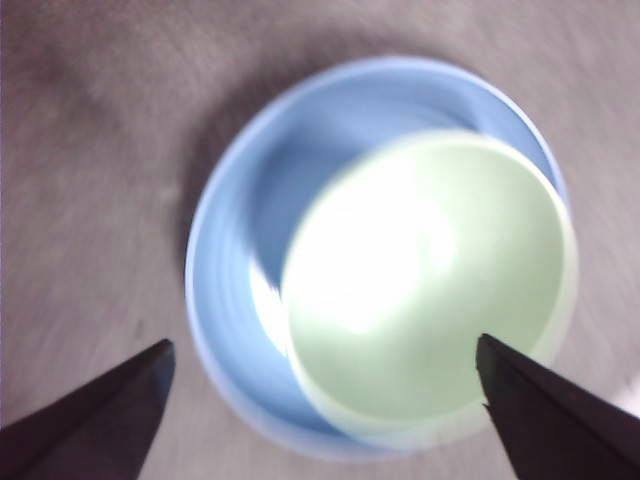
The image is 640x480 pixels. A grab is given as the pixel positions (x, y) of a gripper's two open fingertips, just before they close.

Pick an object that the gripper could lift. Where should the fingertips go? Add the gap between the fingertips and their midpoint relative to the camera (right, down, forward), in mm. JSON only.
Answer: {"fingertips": [[448, 252], [542, 163]], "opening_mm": 67, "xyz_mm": [84, -16, 227]}

